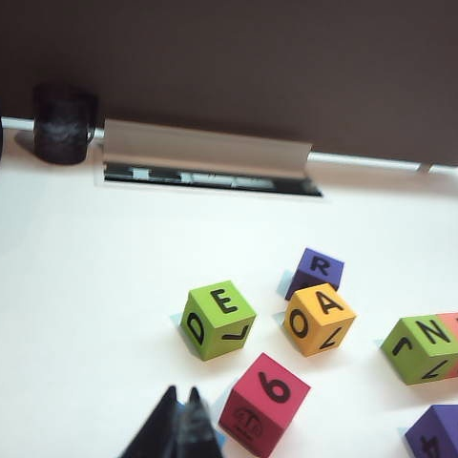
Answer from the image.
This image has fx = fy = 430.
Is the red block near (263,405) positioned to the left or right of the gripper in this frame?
Right, judging by the image.
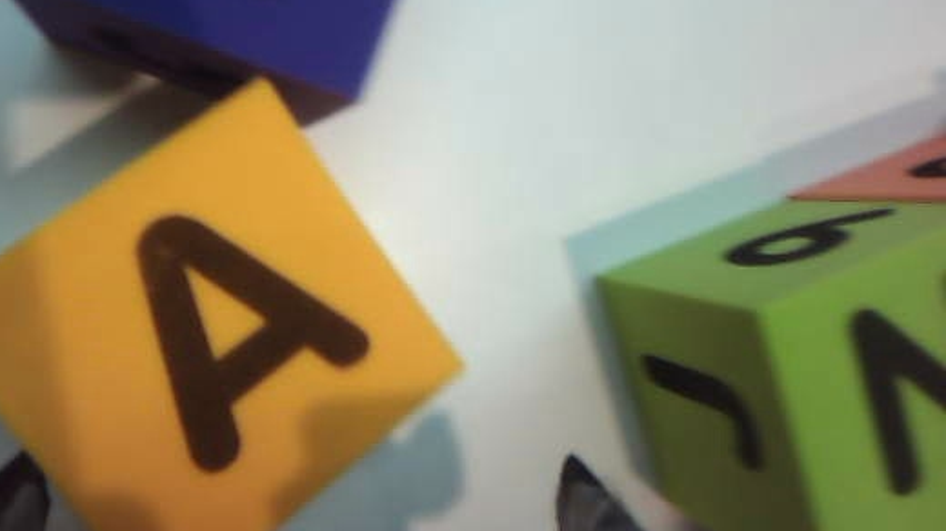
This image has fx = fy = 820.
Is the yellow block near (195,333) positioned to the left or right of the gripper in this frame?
Left, judging by the image.
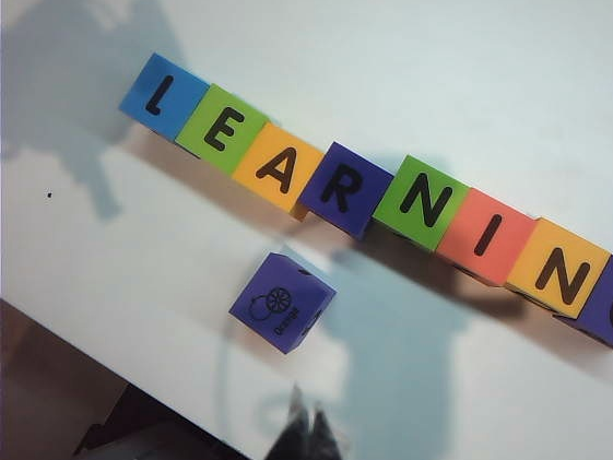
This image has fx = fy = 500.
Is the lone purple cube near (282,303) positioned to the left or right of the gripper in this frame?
Left, judging by the image.
